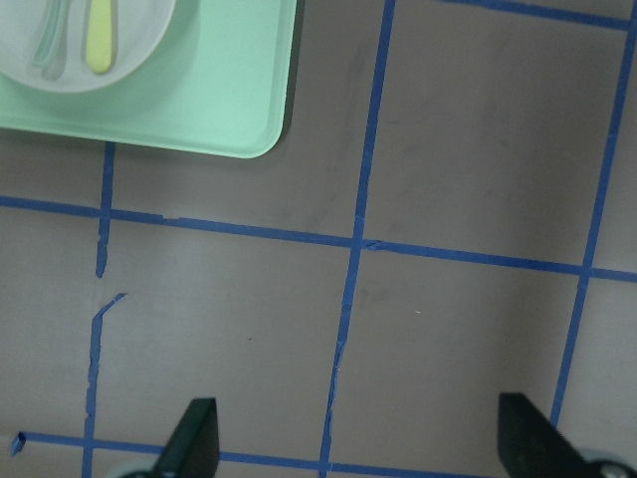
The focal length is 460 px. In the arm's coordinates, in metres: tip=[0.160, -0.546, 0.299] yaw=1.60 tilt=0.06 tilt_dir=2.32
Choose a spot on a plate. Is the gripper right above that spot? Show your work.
Plate: at (142, 20)
Where the gripper would land: (321, 280)
Offset right in the picture ≈ -0.155 m
Offset up in the picture ≈ 0.245 m
Picture right, in the arm's axes = (cos(yaw), sin(yaw)) = (cos(1.60), sin(1.60)) = (-0.029, 1.000)
Picture up, in the arm's axes = (-sin(yaw), cos(yaw)) = (-1.000, -0.029)
Move = offset right × picture right + offset up × picture up = -0.155 × (-0.029, 1.000) + 0.245 × (-1.000, -0.029) = (-0.241, -0.162) m
New position = tip + move = (0.160, -0.546) + (-0.241, -0.162) = (-0.081, -0.708) m
Distance to move = √((-0.241)² + (-0.162)²) = 0.290 m
Lined up (within 0.02 m)? 0.290 ≥ 0.02, so no
